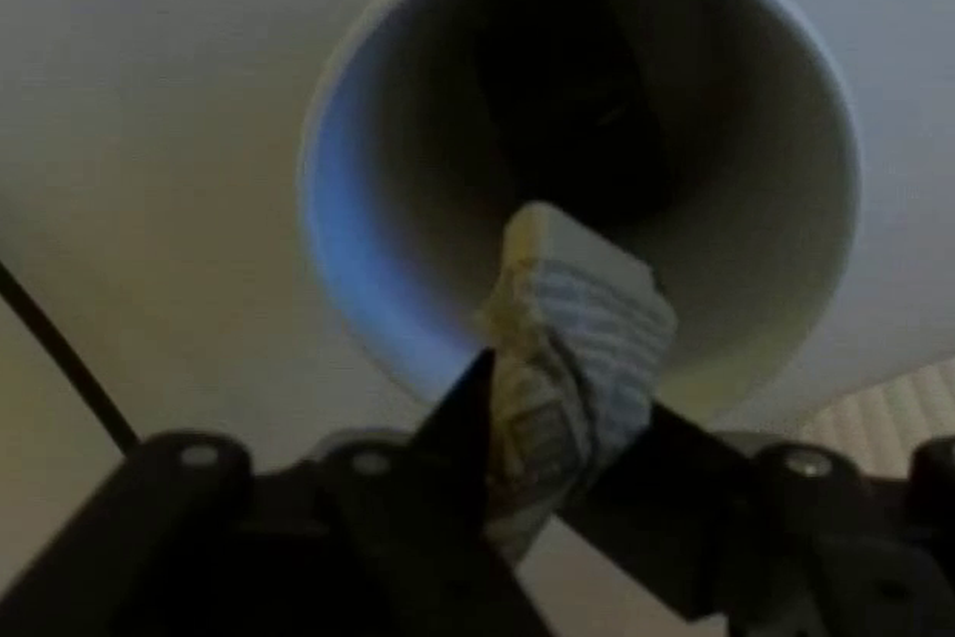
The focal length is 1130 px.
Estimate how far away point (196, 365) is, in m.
0.324
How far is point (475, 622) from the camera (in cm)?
9.3
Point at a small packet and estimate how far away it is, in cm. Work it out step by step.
Location: (586, 317)
Opposite edges: (494, 373), (649, 415)
Size in pixels = sqrt((649 - 494)^2 + (415 - 373)^2) = 161 px
Real size: about 2.0 cm
Distance from the camera = focal length * real size / size in pixels = 1130 * 2.0 / 161 = 14.0 cm
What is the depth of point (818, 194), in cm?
17.3
